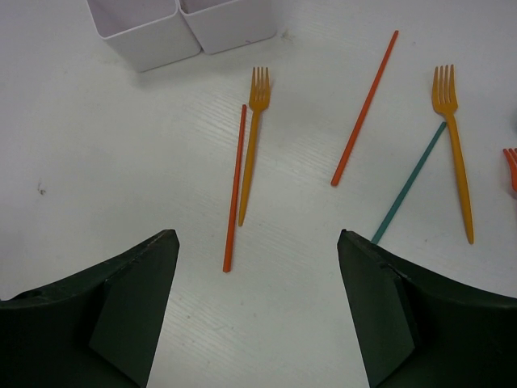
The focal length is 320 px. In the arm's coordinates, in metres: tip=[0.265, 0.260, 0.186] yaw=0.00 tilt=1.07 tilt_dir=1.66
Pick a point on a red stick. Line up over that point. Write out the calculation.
Red stick: pixel (235, 190)
Going straight down, the gripper lands at: (290, 249)
Error right in the image ≈ -0.057 m
Error up in the image ≈ 0.063 m
Image right, in the arm's axes = (cos(yaw), sin(yaw)) = (cos(0.00), sin(0.00)) = (1.000, 0.000)
Image up, in the arm's axes = (-sin(yaw), cos(yaw)) = (0.000, 1.000)
Move = error right × image right + error up × image up = -0.057 × (1.000, 0.000) + 0.063 × (0.000, 1.000) = (-0.057, 0.063) m
Goal = tip + move = (0.265, 0.260) + (-0.057, 0.063) = (0.208, 0.323) m
Distance to move = √((-0.057)² + 0.063²) = 0.085 m
Lined up before moving (within 0.02 m)? 0.085 ≥ 0.02, so no
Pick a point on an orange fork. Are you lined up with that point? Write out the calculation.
Orange fork: pixel (252, 145)
Going straight down, the gripper lands at: (290, 249)
Error right in the image ≈ -0.037 m
Error up in the image ≈ 0.111 m
Image right, in the arm's axes = (cos(yaw), sin(yaw)) = (cos(0.00), sin(0.00)) = (1.000, 0.000)
Image up, in the arm's axes = (-sin(yaw), cos(yaw)) = (0.000, 1.000)
Move = error right × image right + error up × image up = -0.037 × (1.000, 0.000) + 0.111 × (0.000, 1.000) = (-0.037, 0.111) m
Goal = tip + move = (0.265, 0.260) + (-0.037, 0.111) = (0.228, 0.371) m
Distance to move = √((-0.037)² + 0.111²) = 0.117 m
Lined up (within 0.02 m)? 0.117 ≥ 0.02, so no
